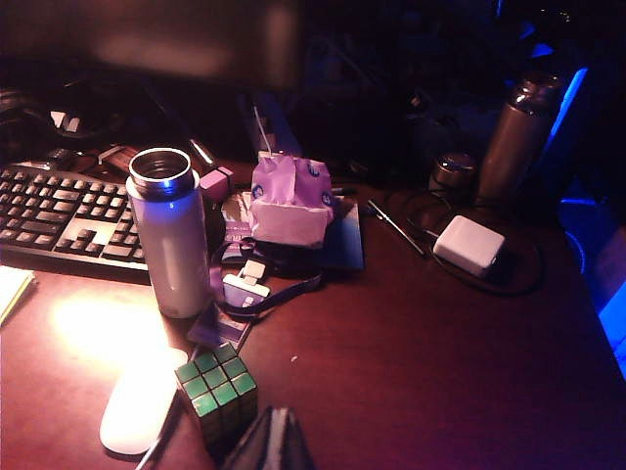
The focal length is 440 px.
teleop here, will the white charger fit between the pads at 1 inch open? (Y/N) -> N
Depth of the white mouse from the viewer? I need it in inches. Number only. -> 17.1
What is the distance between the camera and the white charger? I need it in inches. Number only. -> 24.6
